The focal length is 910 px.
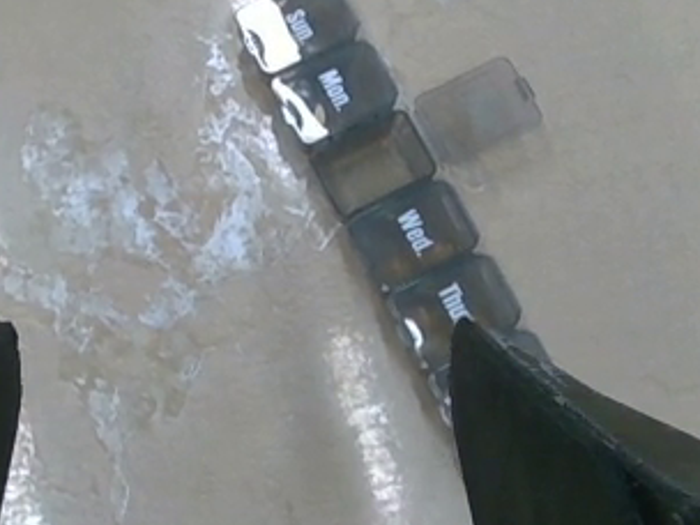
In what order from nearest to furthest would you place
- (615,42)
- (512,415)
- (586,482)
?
(586,482) → (512,415) → (615,42)

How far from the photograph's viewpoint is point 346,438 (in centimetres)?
31.6

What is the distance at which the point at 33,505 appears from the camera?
0.303m

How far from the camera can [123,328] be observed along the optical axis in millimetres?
316

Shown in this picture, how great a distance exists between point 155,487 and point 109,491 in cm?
1.6

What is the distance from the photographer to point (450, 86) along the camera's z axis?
318 millimetres

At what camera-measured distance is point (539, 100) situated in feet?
1.130

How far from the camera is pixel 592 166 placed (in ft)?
1.120

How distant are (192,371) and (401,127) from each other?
0.112 metres

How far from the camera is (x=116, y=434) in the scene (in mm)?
310

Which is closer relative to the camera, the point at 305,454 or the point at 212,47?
the point at 305,454

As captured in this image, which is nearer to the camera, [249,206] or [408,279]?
[408,279]

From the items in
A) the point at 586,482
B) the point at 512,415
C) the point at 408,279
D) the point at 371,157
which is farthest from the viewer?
the point at 371,157

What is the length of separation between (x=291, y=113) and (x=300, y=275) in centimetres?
5.7

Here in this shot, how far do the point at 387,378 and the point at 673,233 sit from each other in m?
0.116

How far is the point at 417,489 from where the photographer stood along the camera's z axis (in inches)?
12.42

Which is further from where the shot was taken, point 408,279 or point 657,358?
point 657,358

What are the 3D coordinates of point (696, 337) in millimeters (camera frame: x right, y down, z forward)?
(120, 26, 333)

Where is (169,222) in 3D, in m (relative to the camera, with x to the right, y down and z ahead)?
(-0.066, -0.015, 0.324)

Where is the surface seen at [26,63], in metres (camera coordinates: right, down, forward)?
(-0.123, -0.076, 0.330)

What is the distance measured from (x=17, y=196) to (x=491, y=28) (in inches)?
7.42

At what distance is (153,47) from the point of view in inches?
13.21

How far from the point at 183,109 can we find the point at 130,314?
0.079 metres
